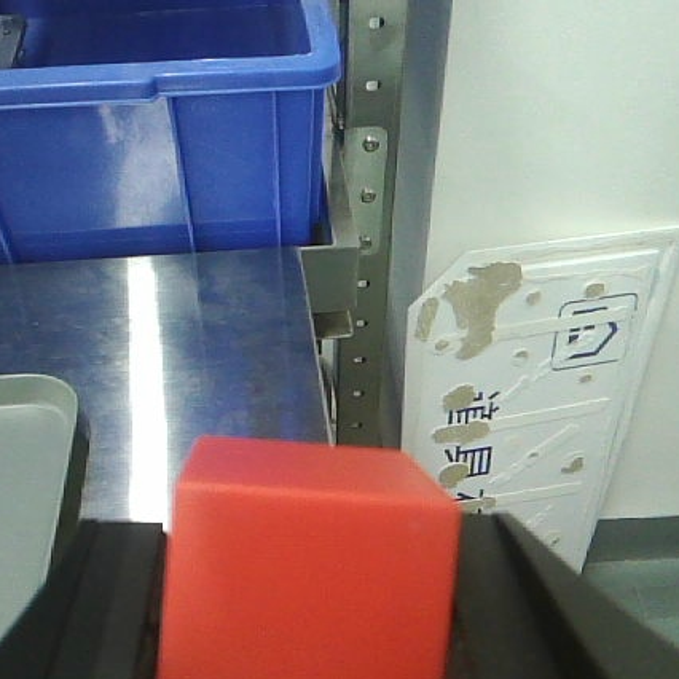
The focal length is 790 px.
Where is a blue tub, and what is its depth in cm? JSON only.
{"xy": [153, 126], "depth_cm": 50.9}
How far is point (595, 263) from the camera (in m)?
0.890
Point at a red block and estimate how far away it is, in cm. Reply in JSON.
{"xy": [313, 550], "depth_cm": 8.9}
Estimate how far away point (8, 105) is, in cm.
47.9
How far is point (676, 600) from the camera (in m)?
1.322
